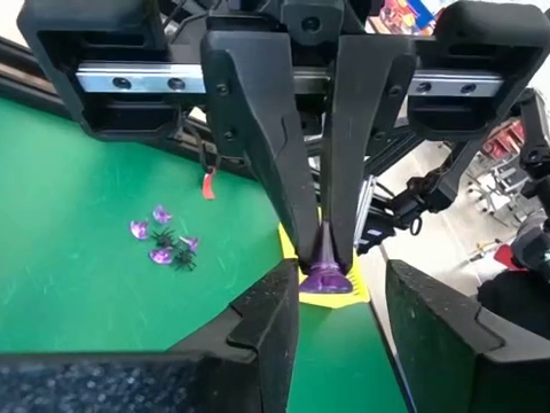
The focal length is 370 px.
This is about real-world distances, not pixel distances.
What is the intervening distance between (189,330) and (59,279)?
0.418 ft

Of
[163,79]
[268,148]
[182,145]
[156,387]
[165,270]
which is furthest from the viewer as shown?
[182,145]

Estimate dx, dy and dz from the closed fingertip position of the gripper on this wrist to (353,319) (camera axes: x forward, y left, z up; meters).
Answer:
(0.454, -0.101, -0.154)

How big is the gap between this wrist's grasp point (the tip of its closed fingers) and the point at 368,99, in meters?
0.061

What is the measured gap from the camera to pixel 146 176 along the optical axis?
1.535 ft

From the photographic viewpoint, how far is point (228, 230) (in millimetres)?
502

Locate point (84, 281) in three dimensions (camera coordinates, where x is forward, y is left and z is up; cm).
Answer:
(34.8, 17.0, -6.7)

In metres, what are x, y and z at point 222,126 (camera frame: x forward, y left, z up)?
(0.149, 0.020, 0.031)

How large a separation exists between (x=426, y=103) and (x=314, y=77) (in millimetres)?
65

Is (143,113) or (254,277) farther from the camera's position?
(254,277)

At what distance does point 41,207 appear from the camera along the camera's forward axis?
365 millimetres

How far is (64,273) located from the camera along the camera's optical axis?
1.121 feet

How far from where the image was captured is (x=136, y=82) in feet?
0.488

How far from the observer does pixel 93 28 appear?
0.412 feet

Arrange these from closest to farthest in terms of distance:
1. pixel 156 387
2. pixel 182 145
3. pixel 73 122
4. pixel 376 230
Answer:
pixel 156 387 → pixel 73 122 → pixel 182 145 → pixel 376 230

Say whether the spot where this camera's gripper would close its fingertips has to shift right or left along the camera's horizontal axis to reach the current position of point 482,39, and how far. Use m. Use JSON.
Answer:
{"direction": "right", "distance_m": 0.057}

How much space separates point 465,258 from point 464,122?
3.921 meters

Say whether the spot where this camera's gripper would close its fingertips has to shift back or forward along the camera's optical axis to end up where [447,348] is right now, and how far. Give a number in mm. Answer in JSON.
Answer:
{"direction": "back", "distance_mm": 42}

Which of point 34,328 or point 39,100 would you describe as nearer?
point 34,328

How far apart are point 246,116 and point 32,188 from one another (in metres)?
0.325

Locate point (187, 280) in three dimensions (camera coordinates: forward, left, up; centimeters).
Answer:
(41.7, 9.5, -8.1)

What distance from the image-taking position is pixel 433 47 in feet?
0.482

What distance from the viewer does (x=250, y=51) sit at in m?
0.122

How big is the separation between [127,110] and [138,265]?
25.4 centimetres

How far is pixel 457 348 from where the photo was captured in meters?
0.062

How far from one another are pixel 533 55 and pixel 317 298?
42.2 cm

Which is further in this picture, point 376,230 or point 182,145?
point 376,230
